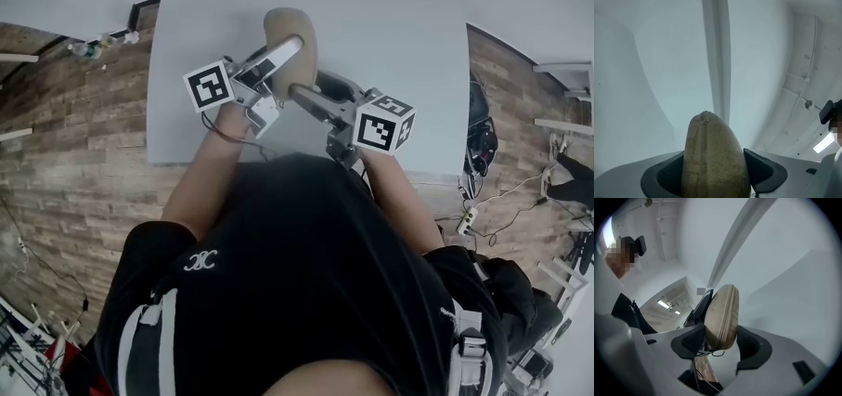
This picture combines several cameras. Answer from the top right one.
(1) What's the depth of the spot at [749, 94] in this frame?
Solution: around 43.5 in
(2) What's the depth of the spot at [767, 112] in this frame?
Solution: around 71.0 in
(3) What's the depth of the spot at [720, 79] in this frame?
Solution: around 37.6 in
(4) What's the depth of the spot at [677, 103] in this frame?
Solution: around 32.3 in
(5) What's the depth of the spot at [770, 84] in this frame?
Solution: around 49.1 in
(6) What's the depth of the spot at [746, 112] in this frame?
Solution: around 51.2 in
